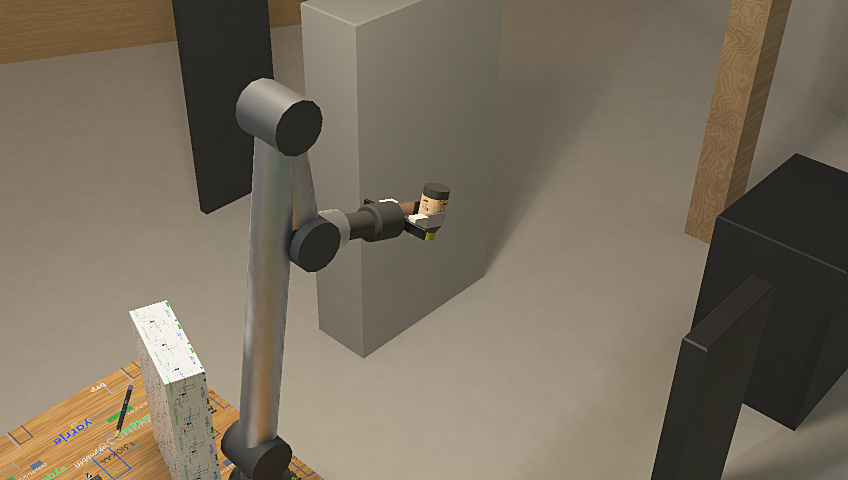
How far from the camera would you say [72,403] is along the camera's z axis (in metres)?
1.78

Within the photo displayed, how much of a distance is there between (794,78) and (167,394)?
144.41 inches

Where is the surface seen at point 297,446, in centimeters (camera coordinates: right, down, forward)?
(-33.3, 54.3, 260.0)

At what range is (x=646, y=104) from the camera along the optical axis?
4207mm

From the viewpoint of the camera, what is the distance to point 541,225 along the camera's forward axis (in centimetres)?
345.4

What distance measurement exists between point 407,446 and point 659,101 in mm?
2244

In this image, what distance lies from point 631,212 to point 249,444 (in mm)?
2286

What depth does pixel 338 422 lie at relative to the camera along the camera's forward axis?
8.770ft

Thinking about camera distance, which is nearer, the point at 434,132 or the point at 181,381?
the point at 181,381

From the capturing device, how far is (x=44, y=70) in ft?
14.33

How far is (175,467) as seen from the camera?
61.77 inches

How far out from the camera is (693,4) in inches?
194.57

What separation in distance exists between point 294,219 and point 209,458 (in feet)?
1.45

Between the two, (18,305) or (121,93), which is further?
(121,93)

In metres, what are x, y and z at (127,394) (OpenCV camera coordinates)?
(-0.536, 0.279, 1.789)

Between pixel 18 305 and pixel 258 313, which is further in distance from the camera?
pixel 18 305

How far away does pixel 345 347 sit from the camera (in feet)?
9.58

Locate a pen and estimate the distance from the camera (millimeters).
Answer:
[123,410], 1756 millimeters
